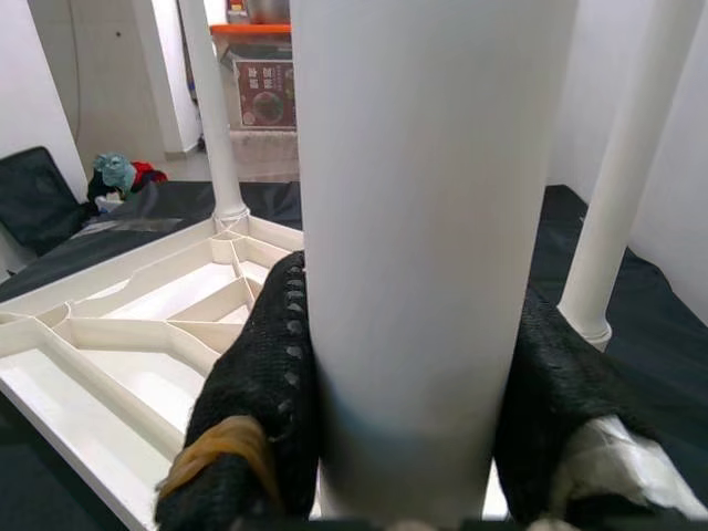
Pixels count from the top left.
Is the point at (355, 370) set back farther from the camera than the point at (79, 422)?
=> no
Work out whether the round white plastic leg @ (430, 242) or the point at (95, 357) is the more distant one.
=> the point at (95, 357)
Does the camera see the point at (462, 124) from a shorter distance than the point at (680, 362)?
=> yes
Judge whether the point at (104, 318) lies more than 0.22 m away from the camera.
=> yes
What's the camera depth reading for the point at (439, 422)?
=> 0.06 m
